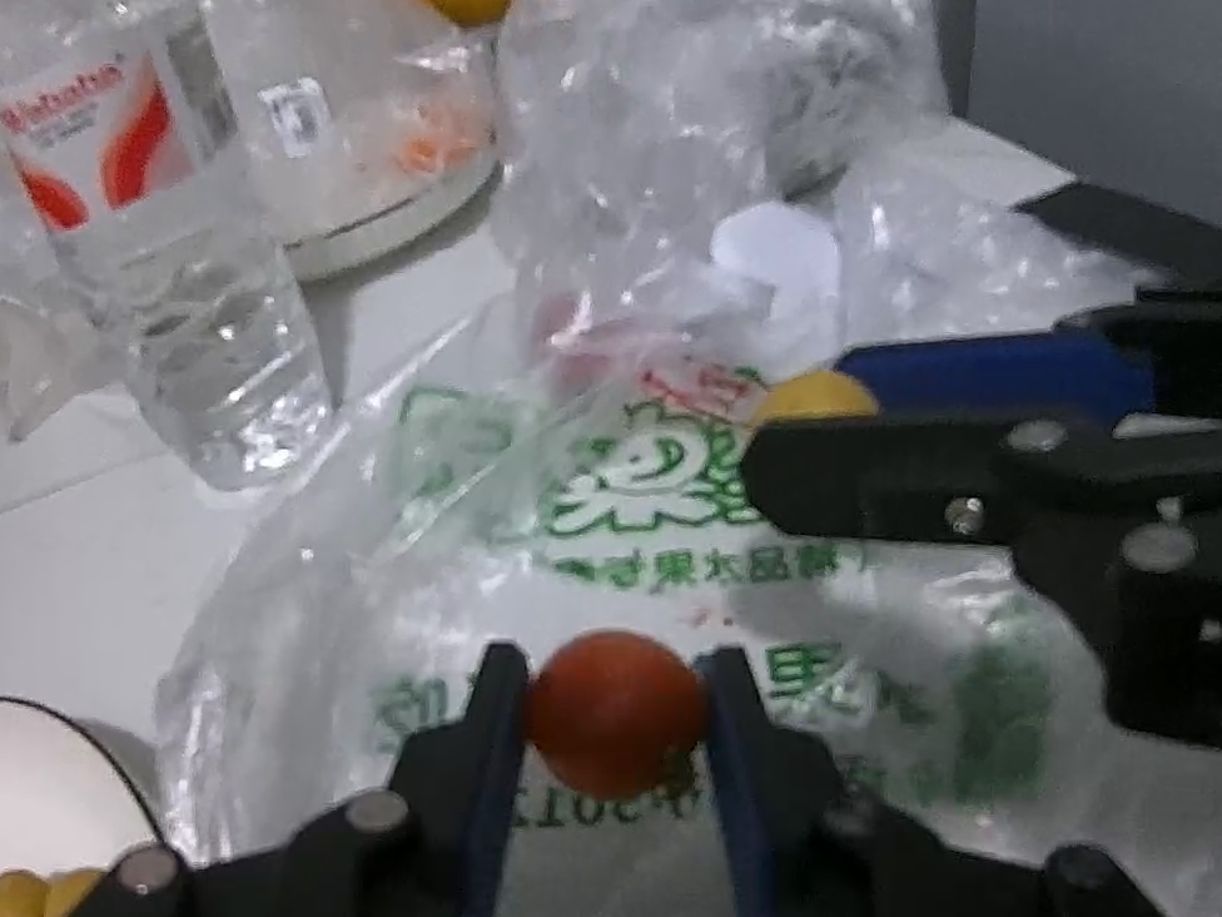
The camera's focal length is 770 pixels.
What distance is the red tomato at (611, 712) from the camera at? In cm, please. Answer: 10.9cm
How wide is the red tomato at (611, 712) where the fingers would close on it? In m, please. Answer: 0.025m
